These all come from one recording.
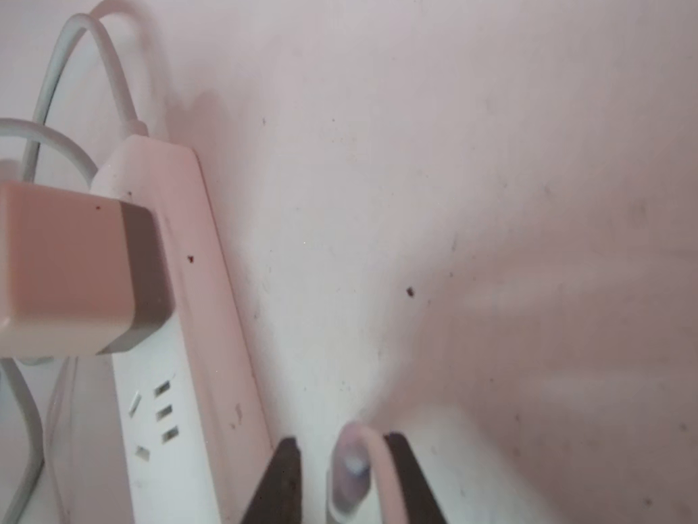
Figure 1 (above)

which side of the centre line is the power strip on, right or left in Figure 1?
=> left
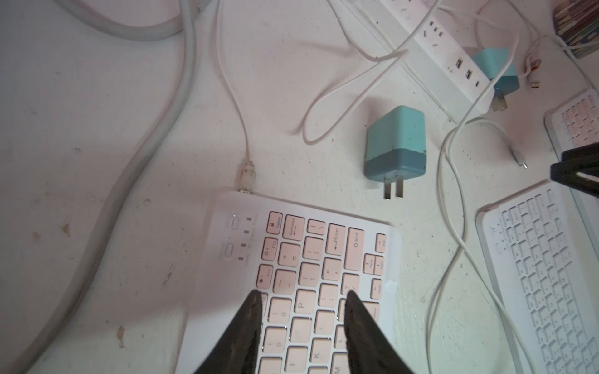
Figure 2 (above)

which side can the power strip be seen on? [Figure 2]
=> right
